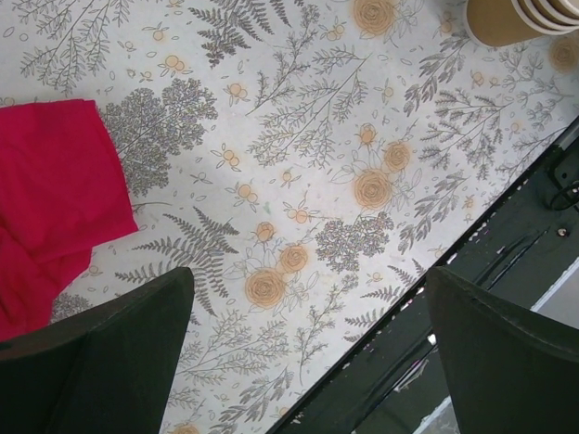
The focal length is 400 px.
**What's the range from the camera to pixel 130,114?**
14.4 in

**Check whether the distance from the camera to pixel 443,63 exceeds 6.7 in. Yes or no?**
Yes

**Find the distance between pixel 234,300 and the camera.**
15.7 in

